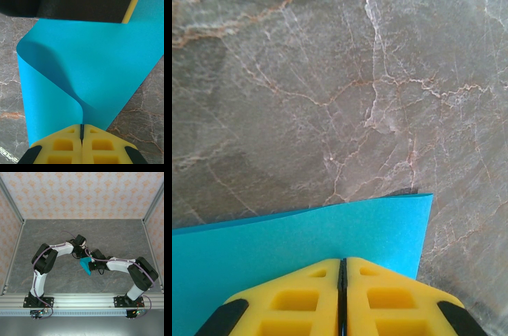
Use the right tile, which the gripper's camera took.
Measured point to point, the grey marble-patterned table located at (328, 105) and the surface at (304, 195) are 0.026 m apart.
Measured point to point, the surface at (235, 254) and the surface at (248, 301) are 0.012 m apart.
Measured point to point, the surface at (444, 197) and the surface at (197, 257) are 0.094 m apart.
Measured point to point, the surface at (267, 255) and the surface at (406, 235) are 0.054 m apart.
